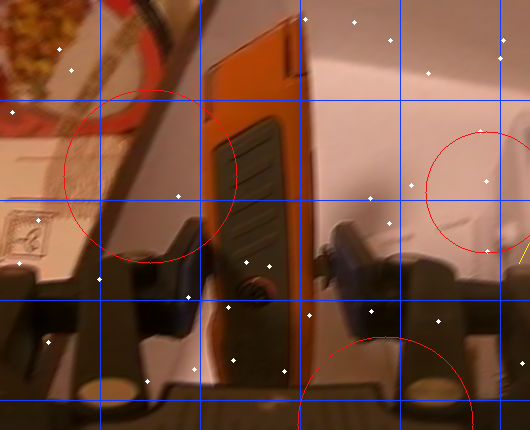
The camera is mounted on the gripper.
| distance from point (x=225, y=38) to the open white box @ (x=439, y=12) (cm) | 10.7 |
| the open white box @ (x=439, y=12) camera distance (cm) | 25.1 |
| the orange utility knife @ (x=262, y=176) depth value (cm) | 13.8 |
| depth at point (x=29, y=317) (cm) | 8.8 |
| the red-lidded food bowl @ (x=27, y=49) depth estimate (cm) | 29.0 |
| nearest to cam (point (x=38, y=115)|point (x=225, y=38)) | point (x=225, y=38) |
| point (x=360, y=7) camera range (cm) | 26.8 |
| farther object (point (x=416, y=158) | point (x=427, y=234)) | point (x=416, y=158) |
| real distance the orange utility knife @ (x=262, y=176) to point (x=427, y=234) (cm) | 12.6 |
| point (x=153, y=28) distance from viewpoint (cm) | 27.0 |
